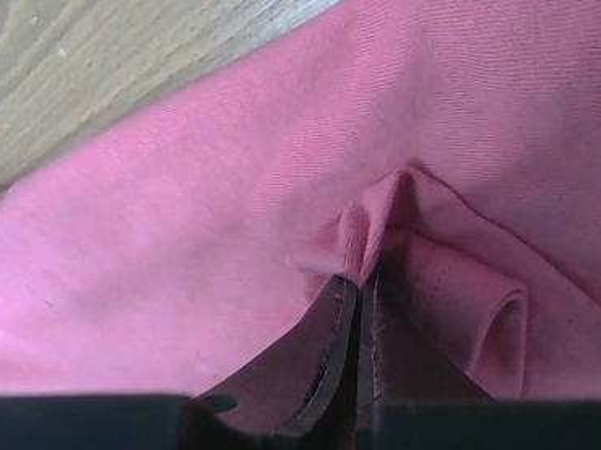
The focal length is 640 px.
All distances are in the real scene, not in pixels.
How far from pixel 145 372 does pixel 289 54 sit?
0.463 feet

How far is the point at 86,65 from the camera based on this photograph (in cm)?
17.9

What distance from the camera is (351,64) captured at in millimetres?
133

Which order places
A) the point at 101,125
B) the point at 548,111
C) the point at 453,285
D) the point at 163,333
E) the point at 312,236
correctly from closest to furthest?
the point at 548,111, the point at 453,285, the point at 312,236, the point at 101,125, the point at 163,333

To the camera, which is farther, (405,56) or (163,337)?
(163,337)

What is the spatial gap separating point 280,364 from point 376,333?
0.060 ft

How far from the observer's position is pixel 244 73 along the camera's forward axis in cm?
15.0

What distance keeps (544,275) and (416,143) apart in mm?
39

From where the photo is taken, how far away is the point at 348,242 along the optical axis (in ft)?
0.486

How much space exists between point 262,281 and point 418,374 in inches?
3.99

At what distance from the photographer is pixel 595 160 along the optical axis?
112mm

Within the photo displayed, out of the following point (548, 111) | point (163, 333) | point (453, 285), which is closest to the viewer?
point (548, 111)

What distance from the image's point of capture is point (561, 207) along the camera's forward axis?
4.73 inches

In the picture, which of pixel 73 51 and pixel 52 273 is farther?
pixel 52 273

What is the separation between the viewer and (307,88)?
0.142 metres

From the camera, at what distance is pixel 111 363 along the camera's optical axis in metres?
0.244

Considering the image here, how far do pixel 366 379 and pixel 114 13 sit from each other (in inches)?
4.72

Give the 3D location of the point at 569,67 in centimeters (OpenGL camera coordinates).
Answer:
(4.7, 2.7, -10.6)

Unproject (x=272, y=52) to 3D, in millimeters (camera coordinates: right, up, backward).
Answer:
(-6, 38, -143)

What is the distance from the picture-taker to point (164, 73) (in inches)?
6.54

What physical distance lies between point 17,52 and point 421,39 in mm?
126

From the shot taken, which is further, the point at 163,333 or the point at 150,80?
the point at 163,333

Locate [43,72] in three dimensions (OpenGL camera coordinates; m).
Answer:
(-0.072, 0.043, -0.190)
